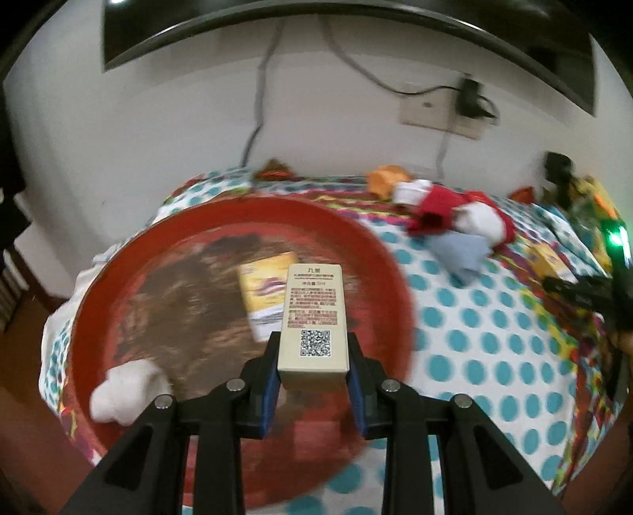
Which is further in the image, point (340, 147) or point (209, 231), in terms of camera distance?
point (340, 147)

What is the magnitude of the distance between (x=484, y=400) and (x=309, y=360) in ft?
0.54

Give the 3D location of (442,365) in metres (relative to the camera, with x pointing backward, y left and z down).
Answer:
(-0.169, -0.107, 0.076)

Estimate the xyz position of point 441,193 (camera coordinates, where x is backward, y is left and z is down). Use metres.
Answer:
(-0.272, -0.168, -0.104)

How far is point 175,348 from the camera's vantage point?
18.4cm

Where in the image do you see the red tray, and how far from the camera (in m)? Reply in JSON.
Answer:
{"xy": [131, 254], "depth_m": 0.243}

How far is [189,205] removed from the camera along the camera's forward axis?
33.6cm

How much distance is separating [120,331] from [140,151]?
0.42 m

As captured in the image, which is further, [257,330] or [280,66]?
[280,66]

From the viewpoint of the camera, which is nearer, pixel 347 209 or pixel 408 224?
pixel 408 224

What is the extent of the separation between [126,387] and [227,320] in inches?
4.34

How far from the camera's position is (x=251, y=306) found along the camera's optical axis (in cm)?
18.1

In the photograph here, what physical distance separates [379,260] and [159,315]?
223 mm

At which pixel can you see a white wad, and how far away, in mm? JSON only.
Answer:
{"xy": [127, 390], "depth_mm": 119}

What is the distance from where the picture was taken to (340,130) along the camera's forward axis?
372mm

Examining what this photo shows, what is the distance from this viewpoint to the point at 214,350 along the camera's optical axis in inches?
7.29

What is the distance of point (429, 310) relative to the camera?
0.691 ft

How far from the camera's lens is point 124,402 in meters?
0.11

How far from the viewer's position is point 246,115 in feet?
1.16
